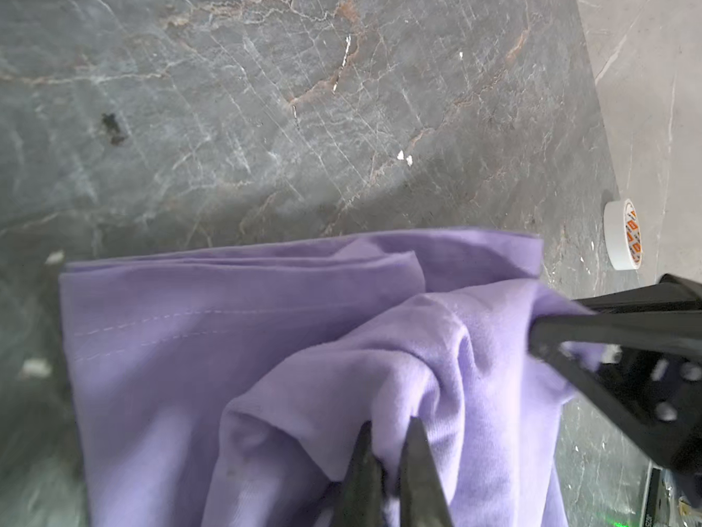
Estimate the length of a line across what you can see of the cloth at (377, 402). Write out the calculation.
Actual span ≈ 18.6 cm
Edge pixels: (74, 402), (563, 402)
Apparent span = 563 - 74 = 489 px
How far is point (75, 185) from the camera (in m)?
0.099
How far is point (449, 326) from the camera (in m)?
0.111
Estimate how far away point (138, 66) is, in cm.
11.3
